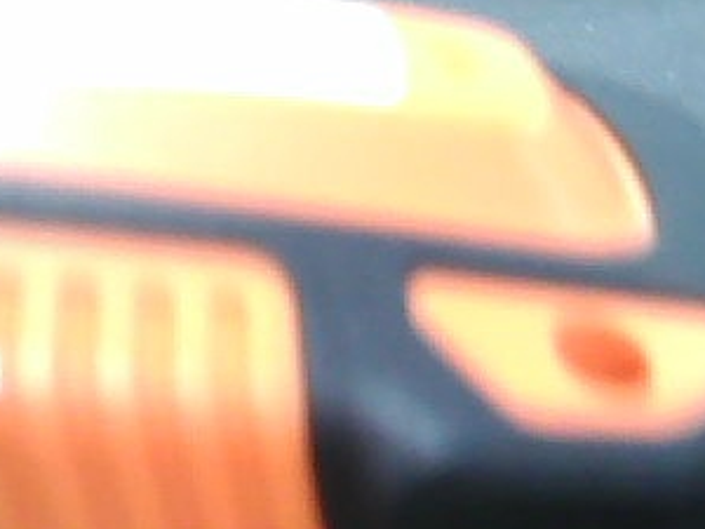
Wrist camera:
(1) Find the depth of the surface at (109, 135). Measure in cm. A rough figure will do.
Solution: 7 centimetres
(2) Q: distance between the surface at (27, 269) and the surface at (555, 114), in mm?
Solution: 36 millimetres
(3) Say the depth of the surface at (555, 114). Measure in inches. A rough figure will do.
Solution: 3 inches
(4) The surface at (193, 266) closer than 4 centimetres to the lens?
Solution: no
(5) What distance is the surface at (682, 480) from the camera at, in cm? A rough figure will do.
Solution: 6 centimetres
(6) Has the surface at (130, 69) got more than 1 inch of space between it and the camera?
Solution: yes
